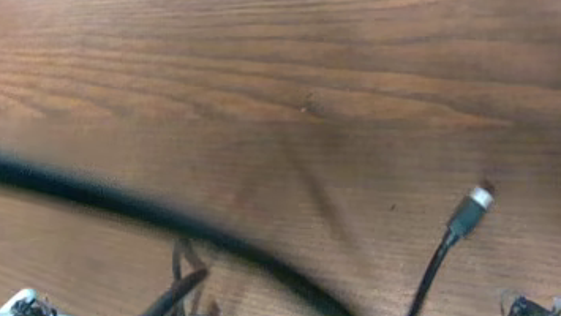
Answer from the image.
the depth at the spot at pixel 484,263? In centimetres, please. Answer in JSON.
Answer: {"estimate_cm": 24.8}
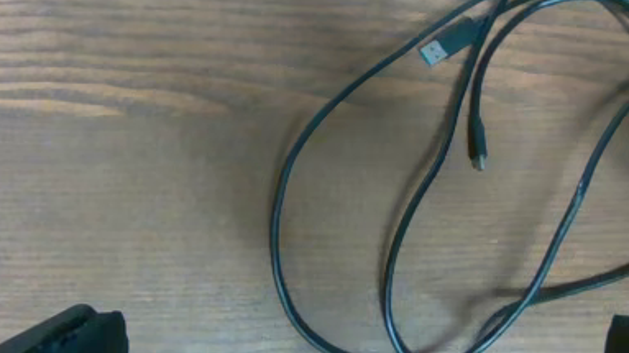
the depth at the spot at pixel 293,30? In centimetres, please. Answer in JSON.
Answer: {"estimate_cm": 32.7}
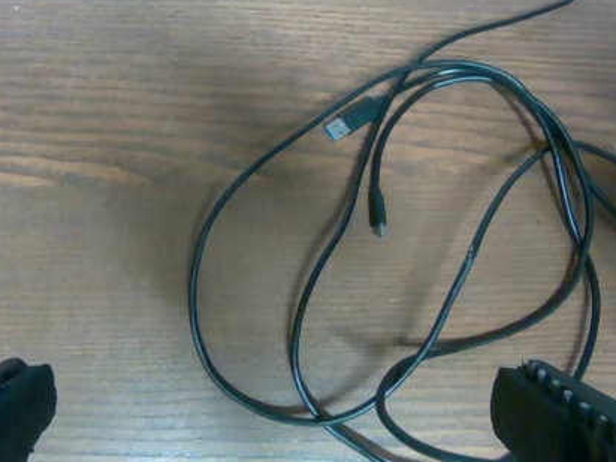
the depth at the spot at pixel 347,202? In centimetres, please. Answer in JSON.
Answer: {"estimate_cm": 31.8}
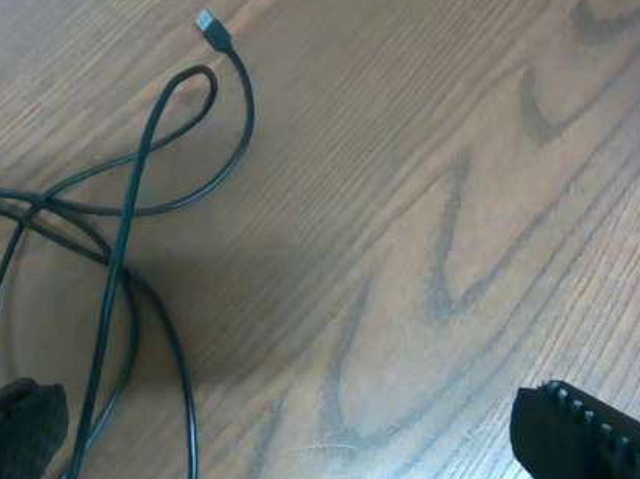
the depth at the spot at pixel 417,19? In centimetres, please. Answer in JSON.
Answer: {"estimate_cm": 36.8}
